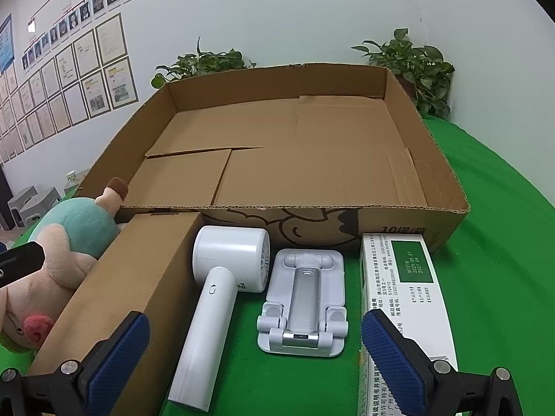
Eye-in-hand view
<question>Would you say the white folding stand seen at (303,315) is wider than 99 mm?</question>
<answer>nope</answer>
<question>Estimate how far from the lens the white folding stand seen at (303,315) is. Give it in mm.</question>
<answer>Roughly 172 mm from the viewpoint.</answer>
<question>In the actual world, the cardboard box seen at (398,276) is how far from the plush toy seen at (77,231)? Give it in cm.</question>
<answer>I'd say 26.5 cm.</answer>
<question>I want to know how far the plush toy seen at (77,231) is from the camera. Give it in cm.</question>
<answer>Close to 18.7 cm.</answer>
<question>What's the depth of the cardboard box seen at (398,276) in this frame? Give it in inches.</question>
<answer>Somewhere near 6.5 in.</answer>
